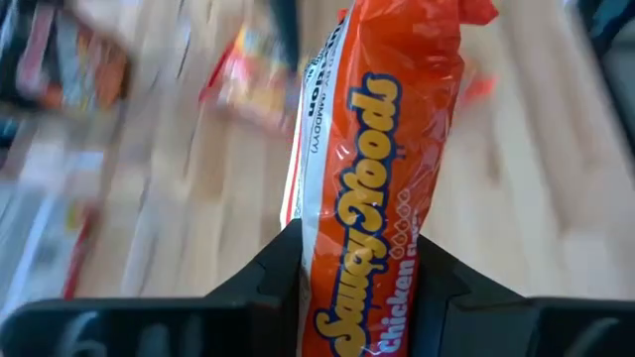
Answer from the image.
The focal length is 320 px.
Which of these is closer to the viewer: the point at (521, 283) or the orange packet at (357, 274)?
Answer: Between the point at (521, 283) and the orange packet at (357, 274), the one closer to the camera is the orange packet at (357, 274).
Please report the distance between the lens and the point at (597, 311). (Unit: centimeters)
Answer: The point at (597, 311) lies at roughly 3.6cm from the camera.
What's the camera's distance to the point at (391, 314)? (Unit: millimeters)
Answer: The camera sees the point at (391, 314) at a depth of 71mm.
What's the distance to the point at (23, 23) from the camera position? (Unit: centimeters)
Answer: Relative to the camera, the point at (23, 23) sits at a depth of 32.6cm.
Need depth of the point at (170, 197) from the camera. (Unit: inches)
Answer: Along the camera's viewing axis, the point at (170, 197) is 14.4in out.
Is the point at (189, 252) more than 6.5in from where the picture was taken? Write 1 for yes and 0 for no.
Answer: 1
